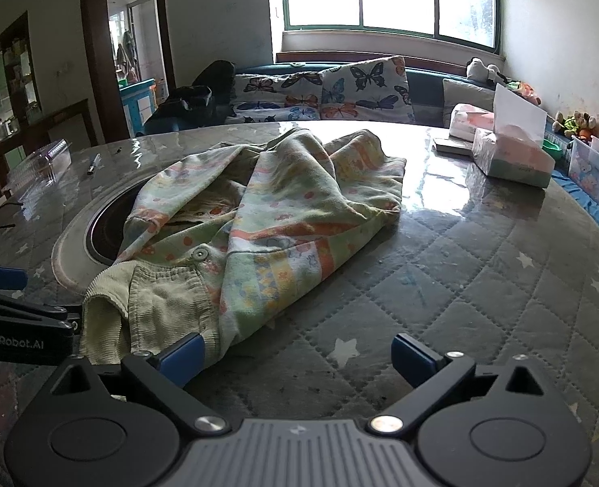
**Question:** Tell me the distance from the viewpoint to the flat dark box near (452, 145). Use millimetres. Number only.
**Answer:** 455

**Question:** how far between the flat dark box near (452, 145) and the spot at (79, 104)
Use millimetres. Number only.
**Answer:** 3138

**Question:** Find the real distance, not the image one, between the spot at (413, 111) and the spot at (384, 331). Use millimetres. Number only.
**Answer:** 2038

**Question:** How far apart are the spot at (310, 44) and the spot at (323, 288) in real space, point to point? Use millimetres. Number only.
**Answer:** 2786

**Question:** the depth at the spot at (79, 104)? Use millimetres. Number only.
**Answer:** 2090

**Question:** The spot at (401, 281) is how far from the spot at (71, 303)? Use millimetres. Number only.
**Answer:** 289

**Question:** What is the depth separation between the spot at (71, 303) and the spot at (310, 44), the farther of the two? Use millimetres. Number only.
**Answer:** 2084

**Question:** Of the two, the spot at (384, 331) and the spot at (323, 288), which one is farther back?
**Answer:** spot at (323, 288)

